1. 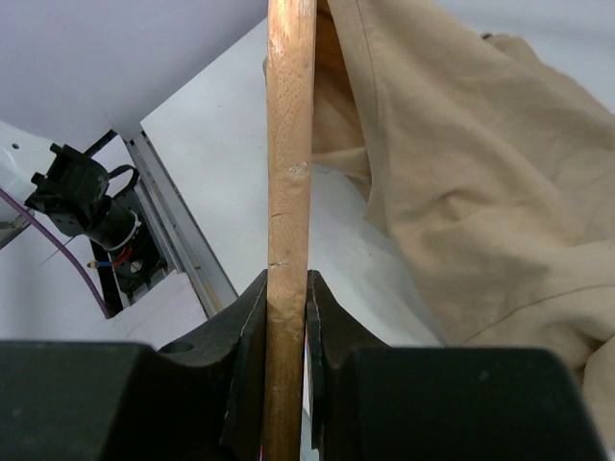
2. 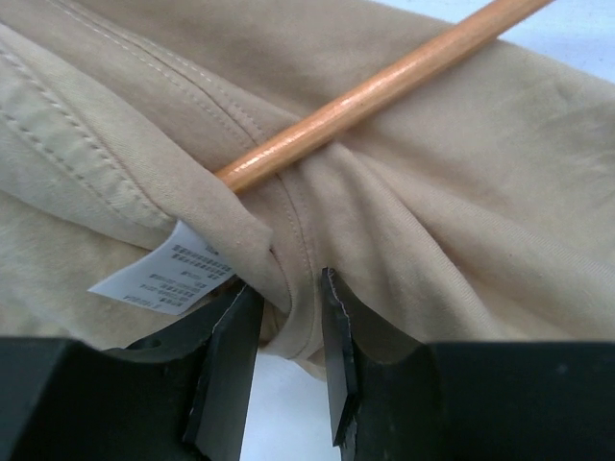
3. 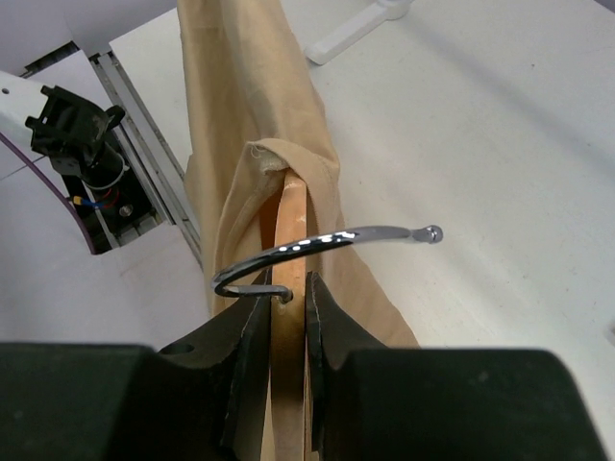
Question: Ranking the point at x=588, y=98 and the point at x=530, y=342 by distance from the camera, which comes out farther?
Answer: point at x=588, y=98

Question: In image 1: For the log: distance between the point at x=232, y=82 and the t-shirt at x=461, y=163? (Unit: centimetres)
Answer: 53.3

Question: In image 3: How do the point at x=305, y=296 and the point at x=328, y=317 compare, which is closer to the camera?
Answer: point at x=328, y=317

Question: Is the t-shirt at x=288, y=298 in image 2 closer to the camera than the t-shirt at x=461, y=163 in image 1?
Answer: yep

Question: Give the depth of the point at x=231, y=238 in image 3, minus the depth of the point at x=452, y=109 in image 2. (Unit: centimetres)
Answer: 6.6

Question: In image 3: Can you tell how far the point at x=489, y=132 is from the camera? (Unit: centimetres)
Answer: 53.0

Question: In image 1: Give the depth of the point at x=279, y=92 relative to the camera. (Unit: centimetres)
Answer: 9.5

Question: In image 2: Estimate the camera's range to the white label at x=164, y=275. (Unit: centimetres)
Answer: 11.1

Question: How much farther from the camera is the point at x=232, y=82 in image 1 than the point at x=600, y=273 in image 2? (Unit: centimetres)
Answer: 52.4

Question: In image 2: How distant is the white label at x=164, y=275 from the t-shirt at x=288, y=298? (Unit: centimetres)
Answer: 4.7

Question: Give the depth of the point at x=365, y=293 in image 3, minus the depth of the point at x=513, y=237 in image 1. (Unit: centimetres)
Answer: 20.0

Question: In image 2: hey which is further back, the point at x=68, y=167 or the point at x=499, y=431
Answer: point at x=68, y=167

